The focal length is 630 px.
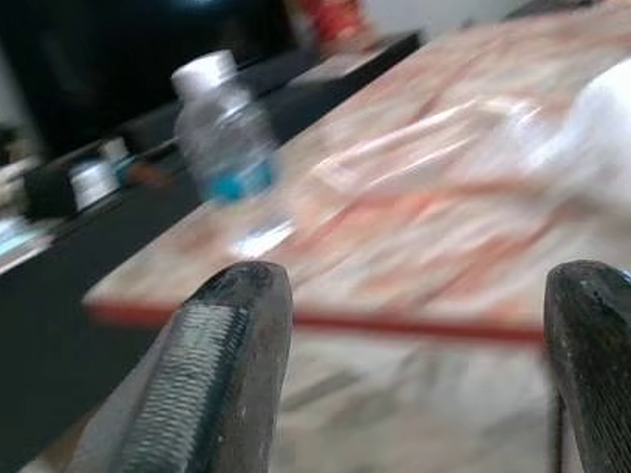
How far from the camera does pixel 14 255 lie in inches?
41.03

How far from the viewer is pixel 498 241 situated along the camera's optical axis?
36.0 centimetres

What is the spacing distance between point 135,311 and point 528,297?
275mm

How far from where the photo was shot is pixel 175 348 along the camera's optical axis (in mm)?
69

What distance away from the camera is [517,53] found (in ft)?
2.655

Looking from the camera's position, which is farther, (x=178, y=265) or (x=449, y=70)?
(x=449, y=70)

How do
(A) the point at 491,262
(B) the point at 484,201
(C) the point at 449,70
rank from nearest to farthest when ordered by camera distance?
1. (A) the point at 491,262
2. (B) the point at 484,201
3. (C) the point at 449,70

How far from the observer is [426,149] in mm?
546

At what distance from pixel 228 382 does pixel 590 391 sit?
49mm

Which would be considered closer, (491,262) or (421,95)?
(491,262)

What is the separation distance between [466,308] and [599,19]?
0.721 m

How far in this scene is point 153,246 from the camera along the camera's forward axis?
1.758 ft

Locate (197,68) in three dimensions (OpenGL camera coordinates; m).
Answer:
(-0.078, 0.111, -0.419)

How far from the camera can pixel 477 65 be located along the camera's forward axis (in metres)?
0.806

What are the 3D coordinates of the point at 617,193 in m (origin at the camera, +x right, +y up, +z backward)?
(0.169, 0.024, -0.335)

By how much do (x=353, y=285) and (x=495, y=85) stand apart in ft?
1.350

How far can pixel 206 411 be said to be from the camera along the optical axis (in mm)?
61

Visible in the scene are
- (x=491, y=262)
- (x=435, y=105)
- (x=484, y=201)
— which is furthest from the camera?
(x=435, y=105)

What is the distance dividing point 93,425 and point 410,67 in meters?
0.889

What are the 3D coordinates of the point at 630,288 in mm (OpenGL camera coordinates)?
(42, -7, -79)

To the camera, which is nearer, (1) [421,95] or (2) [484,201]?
(2) [484,201]

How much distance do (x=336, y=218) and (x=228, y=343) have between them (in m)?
0.398

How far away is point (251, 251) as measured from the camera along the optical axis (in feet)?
1.480
